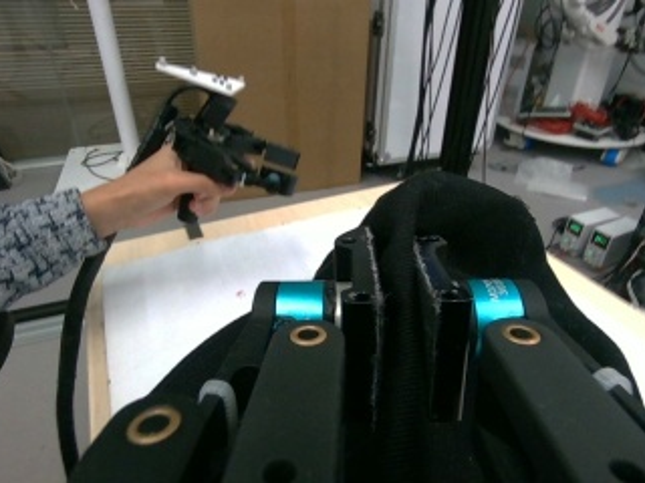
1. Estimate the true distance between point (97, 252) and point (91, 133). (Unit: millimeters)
2507 mm
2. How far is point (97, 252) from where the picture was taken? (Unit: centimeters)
45.6 cm
